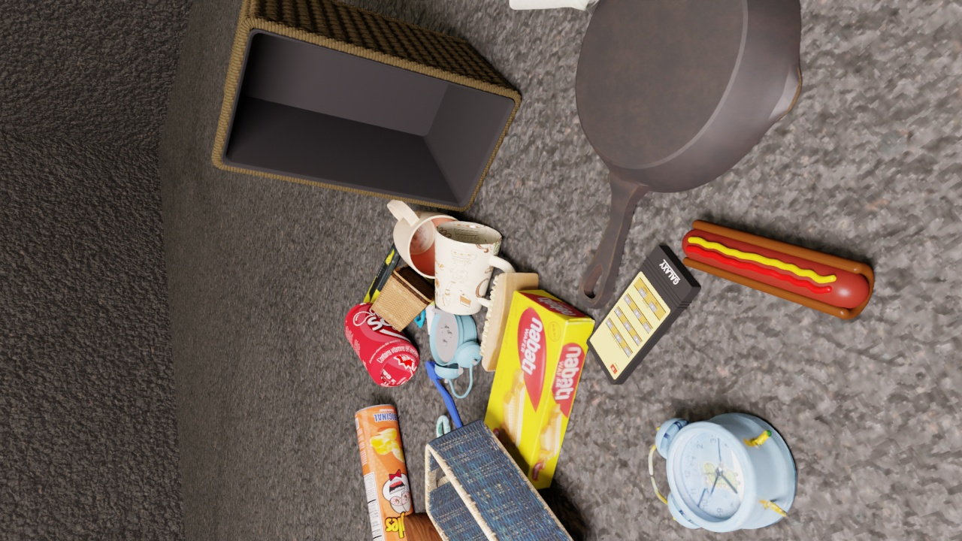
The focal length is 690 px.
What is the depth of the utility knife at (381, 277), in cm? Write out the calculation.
Edge pixels: (395, 247), (365, 303)
True span across the line of sight ≈ 10.0 cm
Span in the image = √((395 - 365)² + (303 - 247)²) = 64 px
Depth = focal length · true span / span in the image = 690 · 10.0 / 64 = 107.8 cm
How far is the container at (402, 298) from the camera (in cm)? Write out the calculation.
Edge pixels: (421, 276), (384, 320)
True span across the line of sight ≈ 7.5 cm
Span in the image = √((421 - 384)² + (320 - 276)²) = 57 px
Depth = focal length · true span / span in the image = 690 · 7.5 / 57 = 90.8 cm
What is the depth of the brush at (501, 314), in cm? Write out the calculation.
Edge pixels: (535, 273), (485, 370)
True span across the line of sight ≈ 12.5 cm
Span in the image = √((535 - 485)² + (370 - 273)²) = 109 px
Depth = focal length · true span / span in the image = 690 · 12.5 / 109 = 79.1 cm
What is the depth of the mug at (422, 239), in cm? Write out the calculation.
Edge pixels: (391, 200), (449, 221)
True span across the line of sight ≈ 8.1 cm
Span in the image = √((449 - 391)² + (221 - 200)²) = 62 px
Depth = focal length · true span / span in the image = 690 · 8.1 / 62 = 90.1 cm
